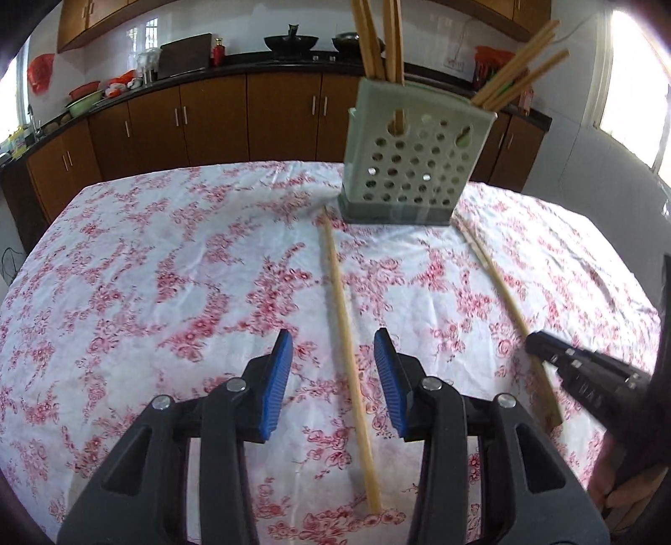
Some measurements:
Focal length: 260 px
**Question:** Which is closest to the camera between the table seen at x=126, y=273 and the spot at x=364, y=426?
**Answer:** Of the table seen at x=126, y=273 and the spot at x=364, y=426, the lower depth value goes to the spot at x=364, y=426.

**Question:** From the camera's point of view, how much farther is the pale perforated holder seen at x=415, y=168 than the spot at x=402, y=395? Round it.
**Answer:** The camera's distance to the pale perforated holder seen at x=415, y=168 is greater than its distance to the spot at x=402, y=395 by 14 cm.

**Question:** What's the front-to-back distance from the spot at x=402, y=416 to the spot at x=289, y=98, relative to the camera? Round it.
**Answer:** Along the optical axis, the spot at x=289, y=98 is offset behind the spot at x=402, y=416 by 100 cm.

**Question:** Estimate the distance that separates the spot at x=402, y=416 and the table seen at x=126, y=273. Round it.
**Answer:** The real-world distance between the spot at x=402, y=416 and the table seen at x=126, y=273 is approximately 24 cm.

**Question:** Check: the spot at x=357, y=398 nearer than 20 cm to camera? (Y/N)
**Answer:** Y

